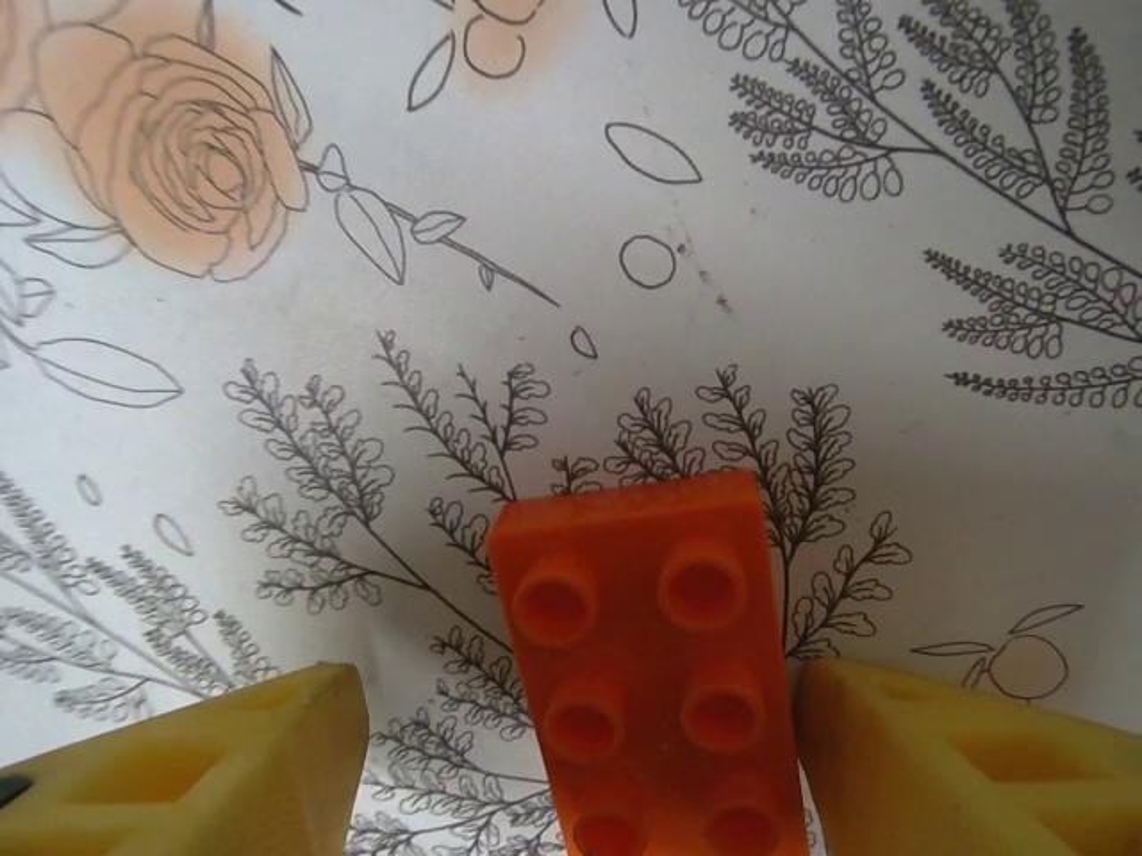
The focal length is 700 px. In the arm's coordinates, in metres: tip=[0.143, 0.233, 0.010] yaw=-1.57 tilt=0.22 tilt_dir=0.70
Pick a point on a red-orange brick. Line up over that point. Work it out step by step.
Red-orange brick: at (659, 716)
Going straight down, the gripper lands at: (585, 692)
Offset right in the image ≈ 0.010 m
Offset up in the image ≈ 0.004 m
Image right, in the arm's axes = (cos(yaw), sin(yaw)) = (cos(-1.57), sin(-1.57)) = (0.001, -1.000)
Image up, in the arm's axes = (-sin(yaw), cos(yaw)) = (1.000, 0.001)
Move = offset right × image right + offset up × image up = 0.010 × (0.001, -1.000) + 0.004 × (1.000, 0.001) = (0.004, -0.010) m
Target = tip + move = (0.143, 0.233) + (0.004, -0.010) = (0.147, 0.223) m
Distance to move = √(0.004² + (-0.010)²) = 0.011 m
Lined up before the move (within 0.02 m)? 0.011 < 0.02, so yes
